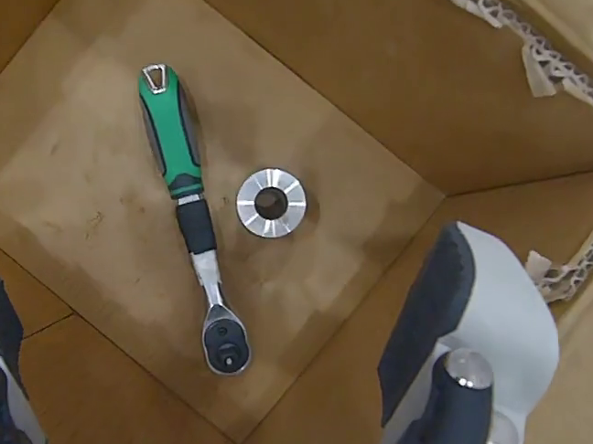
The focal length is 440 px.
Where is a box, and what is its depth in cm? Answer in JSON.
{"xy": [448, 11], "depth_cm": 15.5}
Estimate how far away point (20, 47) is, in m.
0.296
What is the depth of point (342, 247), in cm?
30.2
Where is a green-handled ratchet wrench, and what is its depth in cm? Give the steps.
Location: (159, 91)
Edges: (154, 64), (232, 373)
Apparent size = sqrt((232 - 154)^2 + (373 - 64)^2) = 319 px
True size ≈ 19.9 cm
Distance from the camera = focal length * true size / apparent size = 440 * 19.9 / 319 = 27.4 cm
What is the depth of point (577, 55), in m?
0.139
